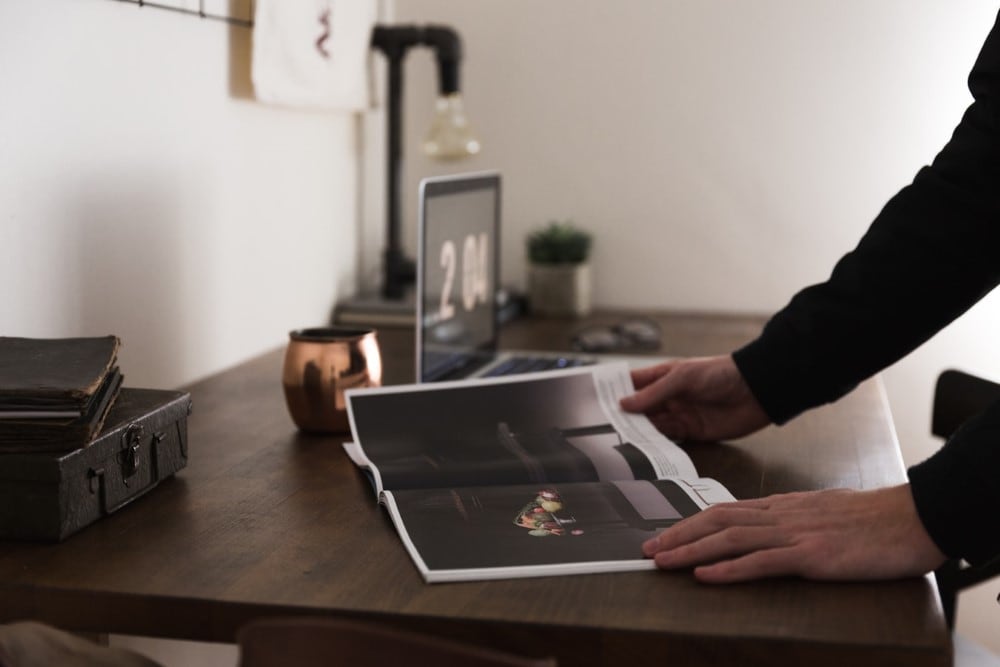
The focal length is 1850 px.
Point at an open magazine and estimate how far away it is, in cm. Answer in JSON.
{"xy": [524, 474], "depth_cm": 149.3}
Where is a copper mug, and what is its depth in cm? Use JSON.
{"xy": [328, 374], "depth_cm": 163.7}
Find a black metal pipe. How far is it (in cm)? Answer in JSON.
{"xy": [447, 85], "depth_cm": 227.5}
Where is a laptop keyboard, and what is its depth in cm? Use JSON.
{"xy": [535, 365], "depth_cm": 198.7}
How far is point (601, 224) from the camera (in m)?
2.466
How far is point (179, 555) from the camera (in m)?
1.342
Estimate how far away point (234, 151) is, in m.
1.964
